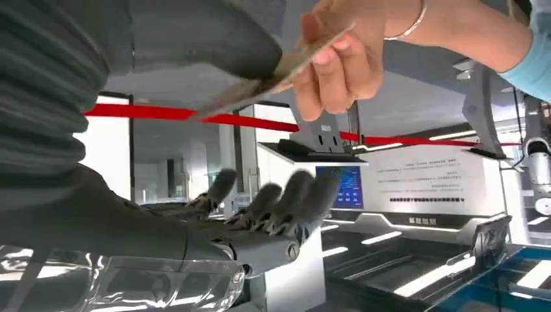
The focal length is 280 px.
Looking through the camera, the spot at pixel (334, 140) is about 133.6 centimeters away.
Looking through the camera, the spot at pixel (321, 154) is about 125.7 centimeters away.
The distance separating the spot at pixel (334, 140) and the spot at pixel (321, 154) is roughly 12.8 centimeters.
